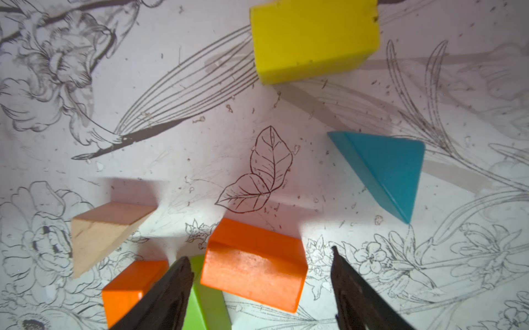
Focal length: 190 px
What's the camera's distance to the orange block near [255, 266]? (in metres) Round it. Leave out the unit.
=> 0.11
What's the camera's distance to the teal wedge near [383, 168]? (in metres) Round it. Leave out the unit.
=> 0.09
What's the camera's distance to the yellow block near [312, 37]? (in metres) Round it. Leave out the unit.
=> 0.09
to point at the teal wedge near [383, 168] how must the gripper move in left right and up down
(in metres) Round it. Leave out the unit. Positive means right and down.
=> [0.06, -0.04]
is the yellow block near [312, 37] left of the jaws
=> Nope.
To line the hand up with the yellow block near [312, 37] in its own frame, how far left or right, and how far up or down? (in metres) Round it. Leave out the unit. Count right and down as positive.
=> [0.02, -0.10]
